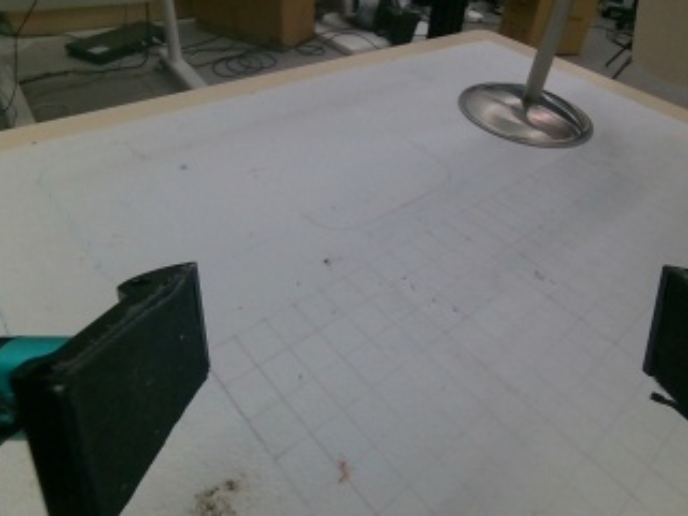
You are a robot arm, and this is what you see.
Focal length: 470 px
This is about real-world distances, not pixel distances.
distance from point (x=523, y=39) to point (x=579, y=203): 2623 millimeters
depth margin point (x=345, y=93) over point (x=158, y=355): 442 millimeters
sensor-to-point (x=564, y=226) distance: 361 millimeters
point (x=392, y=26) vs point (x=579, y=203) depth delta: 2002 millimeters
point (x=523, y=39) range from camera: 2572 millimeters
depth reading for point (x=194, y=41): 2281 millimeters
